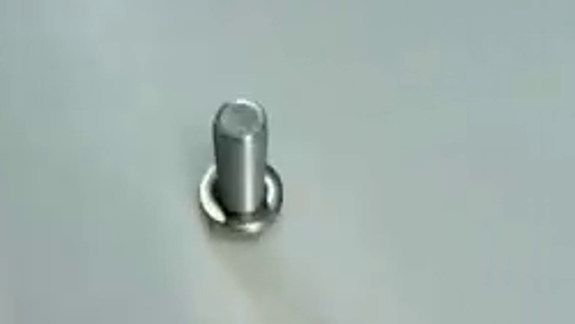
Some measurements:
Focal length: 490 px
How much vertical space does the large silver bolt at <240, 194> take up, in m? 0.068
